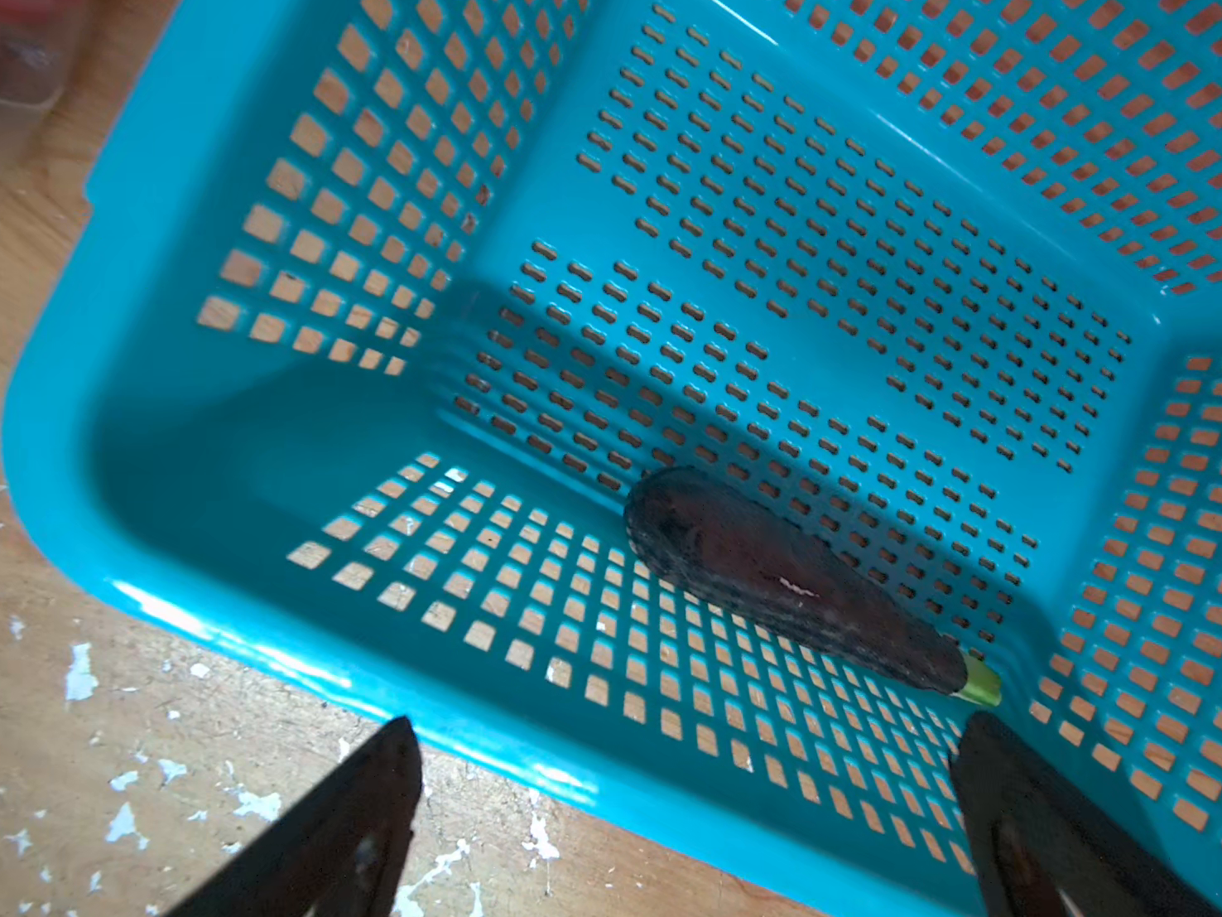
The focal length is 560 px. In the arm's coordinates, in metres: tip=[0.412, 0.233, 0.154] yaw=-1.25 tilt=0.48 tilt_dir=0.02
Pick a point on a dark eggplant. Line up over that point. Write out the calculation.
Dark eggplant: at (774, 572)
Spot straight below the gripper: (642, 578)
Error right in the image ≈ 0.047 m
Error up in the image ≈ -0.001 m
Image right, in the arm's axes = (cos(yaw), sin(yaw)) = (cos(-1.25), sin(-1.25)) = (0.315, -0.949)
Image up, in the arm's axes = (-sin(yaw), cos(yaw)) = (0.949, 0.315)
Move = error right * image right + error up * image up = 0.047 * (0.315, -0.949) + (-0.001) * (0.949, 0.315) = (0.014, -0.045) m
Goal = tip + move = (0.412, 0.233) + (0.014, -0.045) = (0.426, 0.188) m
Length of the move = sqrt(0.014^2 + (-0.045)^2) = 0.047 m
Lined up to begin with (within 0.02 m)? 0.047 >= 0.02, so no
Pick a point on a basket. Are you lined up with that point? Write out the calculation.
Basket: at (172, 426)
Spot straight below the gripper: (642, 578)
Error right in the image ≈ -0.106 m
Error up in the image ≈ 0.050 m
Image right, in the arm's axes = (cos(yaw), sin(yaw)) = (cos(-1.25), sin(-1.25)) = (0.315, -0.949)
Image up, in the arm's axes = (-sin(yaw), cos(yaw)) = (0.949, 0.315)
Move = error right * image right + error up * image up = -0.106 * (0.315, -0.949) + 0.050 * (0.949, 0.315) = (0.014, 0.116) m
Goal = tip + move = (0.412, 0.233) + (0.014, 0.116) = (0.426, 0.349) m
Length of the move = sqrt(0.014^2 + 0.116^2) = 0.117 m
Lined up (within 0.02 m)? 0.117 >= 0.02, so no
